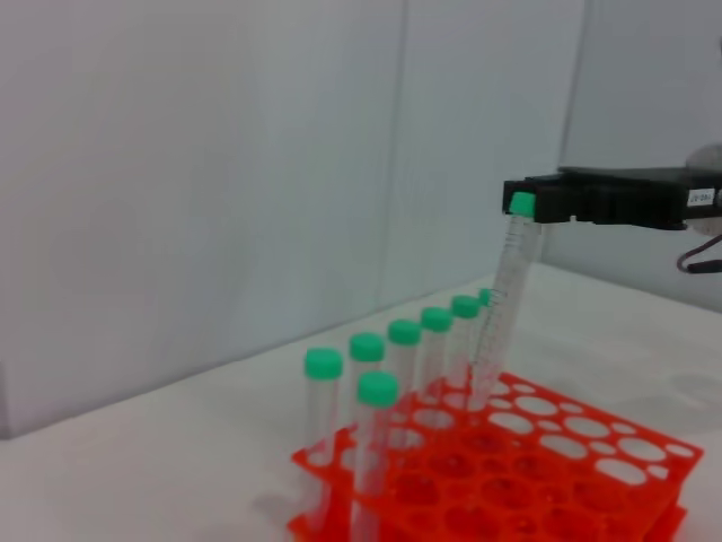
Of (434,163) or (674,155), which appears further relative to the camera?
(674,155)

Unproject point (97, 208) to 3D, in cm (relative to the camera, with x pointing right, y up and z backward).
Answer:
(-17.4, 4.5, -47.2)

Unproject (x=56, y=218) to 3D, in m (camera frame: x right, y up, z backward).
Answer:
(-0.194, 0.036, -0.454)

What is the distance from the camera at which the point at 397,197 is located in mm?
716

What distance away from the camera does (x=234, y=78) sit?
52.0 cm

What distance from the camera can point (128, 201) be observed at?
487 millimetres

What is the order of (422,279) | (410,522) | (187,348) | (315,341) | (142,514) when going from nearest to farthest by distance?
1. (410,522)
2. (142,514)
3. (187,348)
4. (315,341)
5. (422,279)

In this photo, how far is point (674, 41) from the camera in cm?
84.2

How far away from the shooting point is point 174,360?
56.2cm

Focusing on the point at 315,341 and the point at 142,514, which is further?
the point at 315,341

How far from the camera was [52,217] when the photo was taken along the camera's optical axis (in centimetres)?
45.1

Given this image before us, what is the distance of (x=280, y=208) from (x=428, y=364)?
8.54 inches

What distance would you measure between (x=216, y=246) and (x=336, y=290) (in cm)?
16.6

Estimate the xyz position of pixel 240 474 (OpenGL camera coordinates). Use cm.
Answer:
(-7.5, -13.3, -45.8)

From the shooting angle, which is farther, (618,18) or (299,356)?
(618,18)

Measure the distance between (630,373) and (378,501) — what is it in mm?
405

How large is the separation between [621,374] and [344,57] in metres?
0.396

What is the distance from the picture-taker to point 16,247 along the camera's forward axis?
17.35 inches

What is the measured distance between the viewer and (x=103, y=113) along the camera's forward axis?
45.4 centimetres

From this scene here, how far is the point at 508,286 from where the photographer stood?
470 millimetres

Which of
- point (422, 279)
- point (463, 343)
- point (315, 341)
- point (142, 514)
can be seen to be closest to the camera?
point (142, 514)

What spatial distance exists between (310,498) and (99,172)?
0.837ft

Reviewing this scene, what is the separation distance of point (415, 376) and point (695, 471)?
24.2cm
